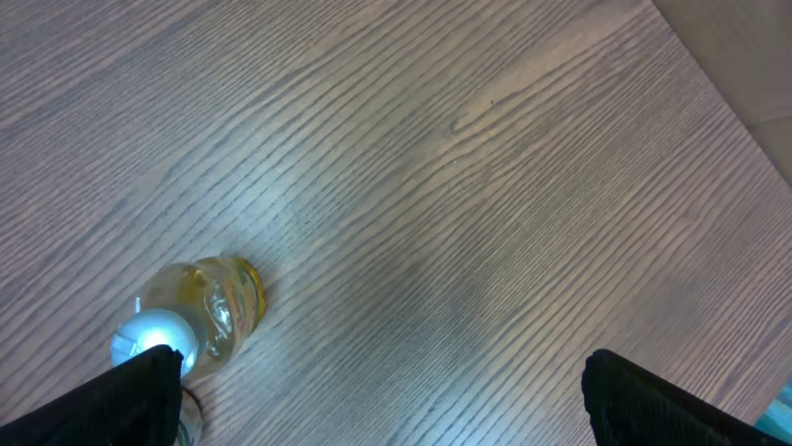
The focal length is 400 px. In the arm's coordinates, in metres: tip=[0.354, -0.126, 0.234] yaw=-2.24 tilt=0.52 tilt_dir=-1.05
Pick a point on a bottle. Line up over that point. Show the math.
Bottle: at (199, 302)
Spot straight below the gripper: (332, 278)
Offset right in the image ≈ -0.070 m
Offset up in the image ≈ 0.001 m
Image right, in the arm's axes = (cos(yaw), sin(yaw)) = (cos(-2.24), sin(-2.24)) = (-0.620, -0.784)
Image up, in the arm's axes = (-sin(yaw), cos(yaw)) = (0.784, -0.620)
Move = offset right × image right + offset up × image up = -0.070 × (-0.620, -0.784) + 0.001 × (0.784, -0.620) = (0.044, 0.054) m
New position = tip + move = (0.354, -0.126) + (0.044, 0.054) = (0.398, -0.072) m
Distance to move = √(0.044² + 0.054²) = 0.070 m
Already lined up (within 0.02 m)? 0.070 ≥ 0.02, so no
